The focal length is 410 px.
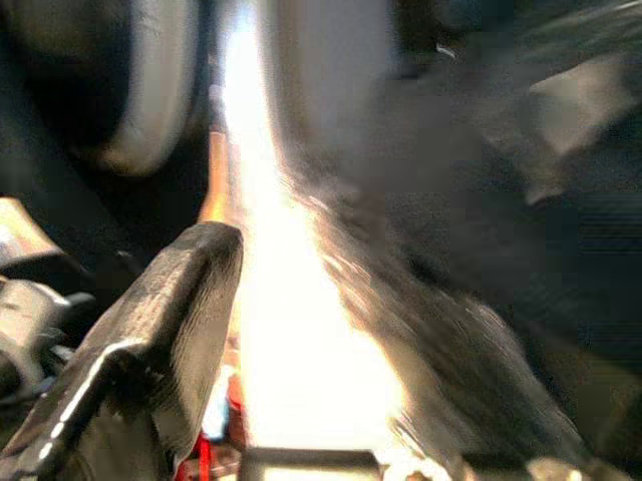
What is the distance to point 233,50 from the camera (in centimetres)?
25.9

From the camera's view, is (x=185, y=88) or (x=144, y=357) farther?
(x=185, y=88)

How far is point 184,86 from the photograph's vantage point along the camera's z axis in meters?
0.263

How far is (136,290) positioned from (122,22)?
0.261m

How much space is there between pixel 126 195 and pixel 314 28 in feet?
0.745

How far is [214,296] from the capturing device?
0.074 m

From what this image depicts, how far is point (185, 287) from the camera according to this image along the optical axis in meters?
0.065

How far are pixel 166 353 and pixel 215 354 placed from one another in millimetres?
20

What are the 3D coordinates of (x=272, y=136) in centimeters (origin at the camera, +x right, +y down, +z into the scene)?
(-2.6, -5.5, 22.1)

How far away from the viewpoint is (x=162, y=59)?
0.837ft

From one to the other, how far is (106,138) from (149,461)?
0.320m

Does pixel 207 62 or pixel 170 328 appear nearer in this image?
pixel 170 328

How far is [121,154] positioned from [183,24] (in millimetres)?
139

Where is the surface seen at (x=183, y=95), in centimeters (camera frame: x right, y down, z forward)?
(-9.0, -9.4, 26.8)

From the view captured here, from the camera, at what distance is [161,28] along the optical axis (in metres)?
0.244

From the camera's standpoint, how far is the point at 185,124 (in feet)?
0.961

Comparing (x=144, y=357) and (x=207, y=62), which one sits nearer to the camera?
(x=144, y=357)

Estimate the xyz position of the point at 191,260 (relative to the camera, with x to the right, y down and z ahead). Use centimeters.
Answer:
(-2.2, 0.4, 7.1)

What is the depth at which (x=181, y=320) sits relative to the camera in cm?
6.1

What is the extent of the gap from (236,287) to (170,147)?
0.251 m

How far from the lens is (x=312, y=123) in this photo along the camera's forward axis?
0.231 meters
